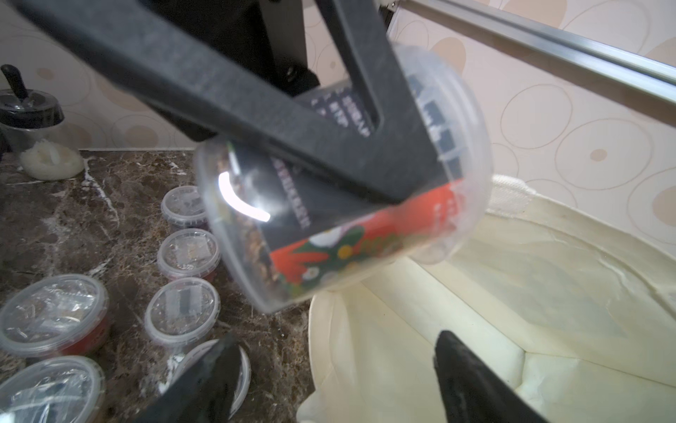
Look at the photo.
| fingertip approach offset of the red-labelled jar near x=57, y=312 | 3.6in |
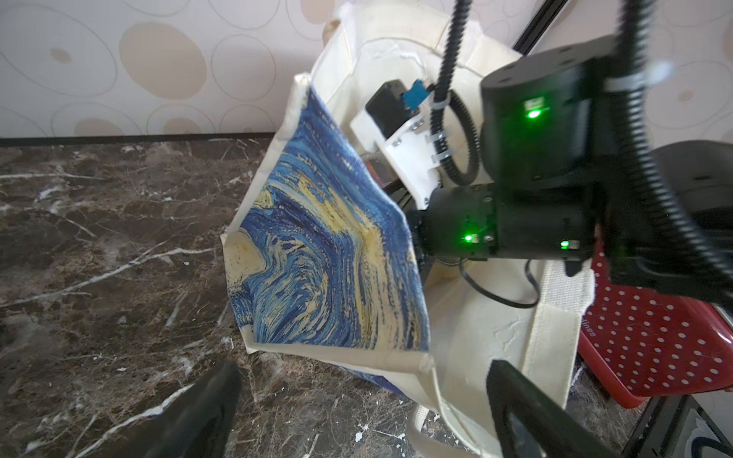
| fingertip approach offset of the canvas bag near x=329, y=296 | 3.8in |
